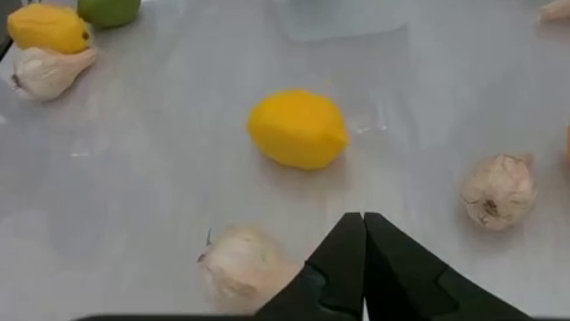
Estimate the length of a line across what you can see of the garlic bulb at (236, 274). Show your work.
True size ≈ 4.2 cm
Edges: (212, 298), (274, 239)
Apparent size = √((274 - 212)² + (298 - 239)²) = 86 px
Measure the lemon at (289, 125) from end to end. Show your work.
True size ≈ 6.5 cm
Edges: (251, 113), (346, 145)
Apparent size = √((346 - 251)² + (145 - 113)²) = 100 px
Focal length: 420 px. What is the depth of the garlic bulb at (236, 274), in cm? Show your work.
Distance = focal length · true size / apparent size = 420 · 4.2 / 86 = 20.5 cm
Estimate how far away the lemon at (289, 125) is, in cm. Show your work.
Distance = focal length · true size / apparent size = 420 · 6.5 / 100 = 27.3 cm
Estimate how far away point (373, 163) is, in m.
0.282
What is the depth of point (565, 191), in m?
0.258
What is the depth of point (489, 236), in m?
0.244
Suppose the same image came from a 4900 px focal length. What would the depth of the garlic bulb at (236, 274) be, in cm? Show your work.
Distance = focal length · true size / apparent size = 4900 · 4.2 / 86 = 239.3 cm
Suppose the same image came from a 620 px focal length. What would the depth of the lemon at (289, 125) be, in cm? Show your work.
Distance = focal length · true size / apparent size = 620 · 6.5 / 100 = 40.3 cm
